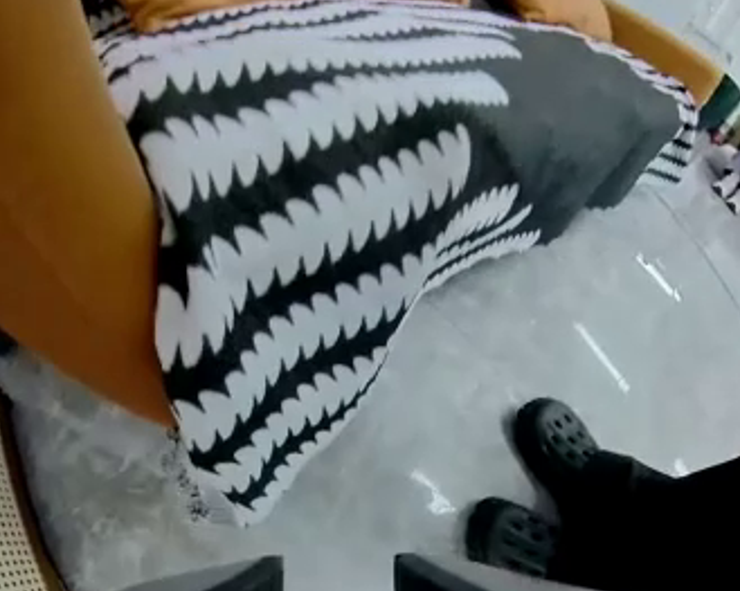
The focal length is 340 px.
[request] Is the black-and-white patterned blanket @ column 318, row 185 or the surface at column 502, row 412 the nearer one? Reply in plain English.
[reply] The black-and-white patterned blanket @ column 318, row 185 is nearer the lens.
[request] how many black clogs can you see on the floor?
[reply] There are two black clogs.
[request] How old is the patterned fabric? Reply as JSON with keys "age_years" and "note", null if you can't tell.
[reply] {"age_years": null, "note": "The fabric's age can't be told from a photo."}
[request] Which one's further back, the surface at column 212, row 295 or the surface at column 318, row 342? Reply in plain English.
[reply] The surface at column 318, row 342 is farther.
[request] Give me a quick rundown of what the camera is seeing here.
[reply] A black, white and grey patterned cloth is draped over orange-brown furniture and hangs down toward a shiny grey floor. Someone in dark trousers and black clogs is standing at the lower right. The tips of a dark gripper show at the bottom edge.
